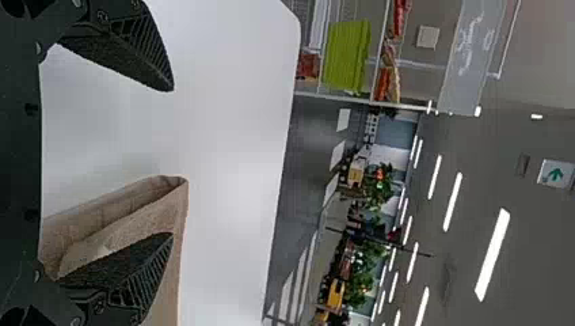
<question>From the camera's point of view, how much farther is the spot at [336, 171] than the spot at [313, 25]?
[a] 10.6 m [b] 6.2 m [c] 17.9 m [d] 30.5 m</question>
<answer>b</answer>
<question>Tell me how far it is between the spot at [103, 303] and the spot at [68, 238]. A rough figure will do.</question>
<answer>0.1 m</answer>
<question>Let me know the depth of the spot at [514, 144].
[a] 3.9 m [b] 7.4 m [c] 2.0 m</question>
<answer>a</answer>
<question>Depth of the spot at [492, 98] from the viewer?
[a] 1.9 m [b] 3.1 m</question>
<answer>a</answer>
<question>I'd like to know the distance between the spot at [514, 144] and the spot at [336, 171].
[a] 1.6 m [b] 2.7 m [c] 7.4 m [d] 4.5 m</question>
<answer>d</answer>
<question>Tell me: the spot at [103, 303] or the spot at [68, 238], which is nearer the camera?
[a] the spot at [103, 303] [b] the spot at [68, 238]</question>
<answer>a</answer>
